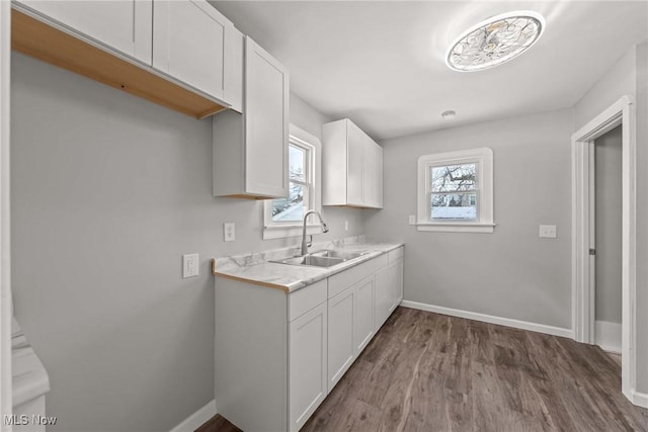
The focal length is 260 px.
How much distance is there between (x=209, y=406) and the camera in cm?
160

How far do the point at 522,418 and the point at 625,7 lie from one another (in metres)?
2.50

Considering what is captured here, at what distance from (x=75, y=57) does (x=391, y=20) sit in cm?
157

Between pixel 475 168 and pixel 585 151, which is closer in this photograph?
pixel 585 151

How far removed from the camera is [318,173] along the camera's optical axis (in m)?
2.76

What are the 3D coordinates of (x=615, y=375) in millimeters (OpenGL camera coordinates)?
(2281, -1253, -2006)

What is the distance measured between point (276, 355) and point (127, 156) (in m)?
1.26

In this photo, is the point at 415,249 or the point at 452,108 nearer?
the point at 452,108

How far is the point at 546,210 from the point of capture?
9.23 feet

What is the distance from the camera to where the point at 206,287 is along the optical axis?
161cm

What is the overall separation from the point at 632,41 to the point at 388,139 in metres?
2.34

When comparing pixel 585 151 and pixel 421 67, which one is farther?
pixel 585 151

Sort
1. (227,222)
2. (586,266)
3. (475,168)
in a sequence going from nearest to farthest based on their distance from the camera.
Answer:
(227,222), (586,266), (475,168)

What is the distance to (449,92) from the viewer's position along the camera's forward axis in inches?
94.7

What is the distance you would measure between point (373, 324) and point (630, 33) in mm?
2812

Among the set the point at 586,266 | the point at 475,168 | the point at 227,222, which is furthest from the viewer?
the point at 475,168

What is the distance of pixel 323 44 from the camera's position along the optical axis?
1.74m

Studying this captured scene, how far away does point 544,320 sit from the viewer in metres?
2.81

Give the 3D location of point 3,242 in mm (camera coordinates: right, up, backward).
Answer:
(-374, -31, -299)

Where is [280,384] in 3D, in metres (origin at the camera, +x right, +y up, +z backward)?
(-0.23, -0.89, -1.35)

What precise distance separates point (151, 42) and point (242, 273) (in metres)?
1.22

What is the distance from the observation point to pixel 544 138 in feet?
9.29

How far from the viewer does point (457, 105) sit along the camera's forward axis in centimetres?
268
